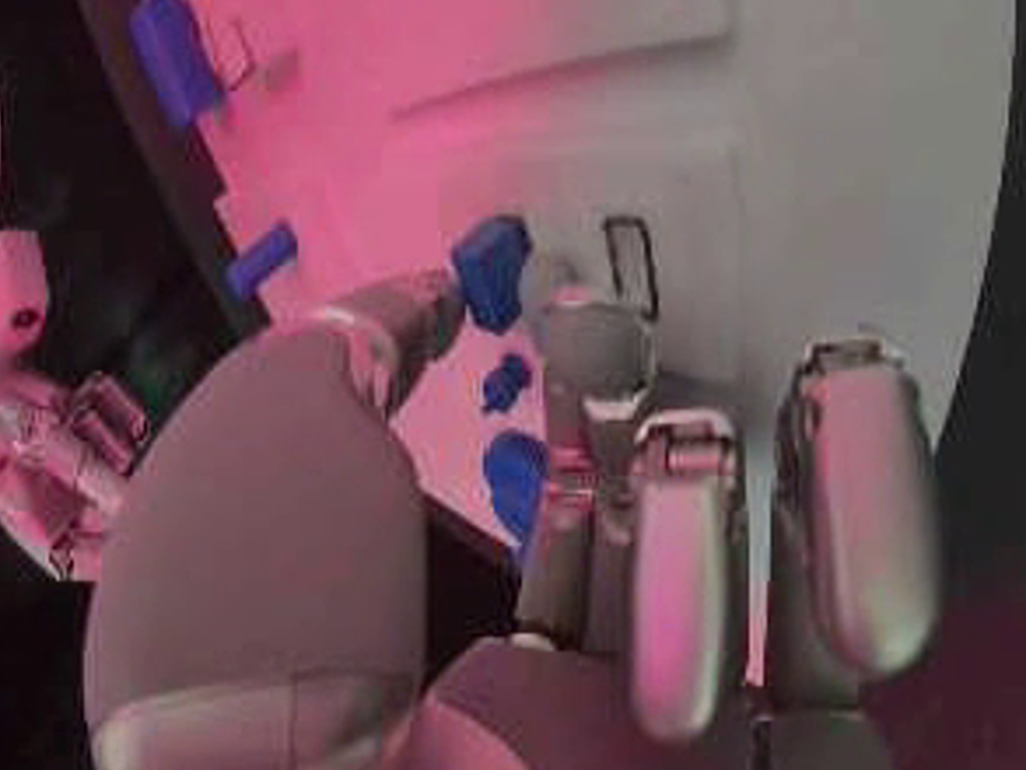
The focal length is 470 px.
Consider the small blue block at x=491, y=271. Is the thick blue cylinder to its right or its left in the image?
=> left
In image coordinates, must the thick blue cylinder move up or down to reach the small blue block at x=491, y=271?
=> down
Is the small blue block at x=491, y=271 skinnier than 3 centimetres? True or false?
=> True
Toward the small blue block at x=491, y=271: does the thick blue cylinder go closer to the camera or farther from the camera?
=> closer
